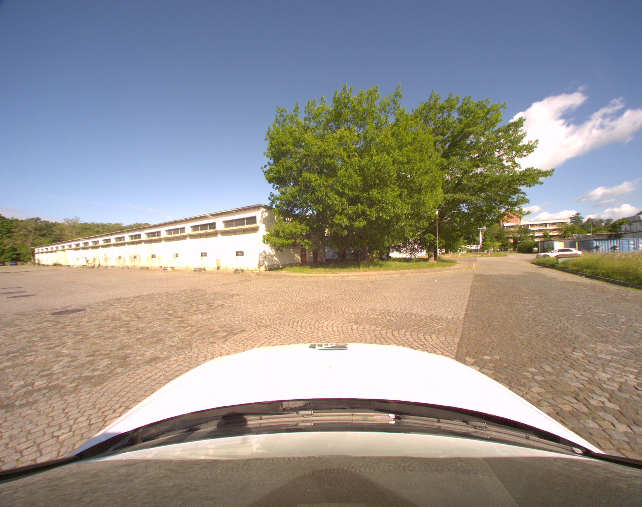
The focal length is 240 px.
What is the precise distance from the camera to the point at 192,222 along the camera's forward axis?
86.9 feet

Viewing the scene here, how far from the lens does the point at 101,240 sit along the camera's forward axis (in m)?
43.3

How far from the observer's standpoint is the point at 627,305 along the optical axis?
6.45 metres

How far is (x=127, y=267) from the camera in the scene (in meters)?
31.6

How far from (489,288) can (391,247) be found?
22.8 meters

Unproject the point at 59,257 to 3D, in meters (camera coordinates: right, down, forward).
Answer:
(-63.27, 1.17, 57.07)

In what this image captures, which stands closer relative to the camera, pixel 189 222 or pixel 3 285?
pixel 3 285

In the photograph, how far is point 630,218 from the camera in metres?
36.5

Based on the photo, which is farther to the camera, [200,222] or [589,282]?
[200,222]

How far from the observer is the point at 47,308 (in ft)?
24.0

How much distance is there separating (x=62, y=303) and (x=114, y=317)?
425 centimetres

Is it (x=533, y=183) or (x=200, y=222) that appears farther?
(x=200, y=222)

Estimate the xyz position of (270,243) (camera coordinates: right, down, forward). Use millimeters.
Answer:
(-4862, -723, 21090)

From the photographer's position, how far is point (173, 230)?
95.4 ft

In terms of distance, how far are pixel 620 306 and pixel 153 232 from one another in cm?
4053

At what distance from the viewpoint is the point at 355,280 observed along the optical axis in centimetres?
1395

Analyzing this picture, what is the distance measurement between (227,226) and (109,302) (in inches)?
678

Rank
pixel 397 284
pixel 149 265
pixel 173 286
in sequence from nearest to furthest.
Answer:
pixel 397 284 < pixel 173 286 < pixel 149 265

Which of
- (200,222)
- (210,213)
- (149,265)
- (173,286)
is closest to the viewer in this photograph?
(173,286)

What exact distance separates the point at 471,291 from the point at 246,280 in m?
11.7

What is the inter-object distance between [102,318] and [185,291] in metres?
4.51

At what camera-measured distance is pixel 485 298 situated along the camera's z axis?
299 inches

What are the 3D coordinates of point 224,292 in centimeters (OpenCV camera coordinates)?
(-406, 159, 961)
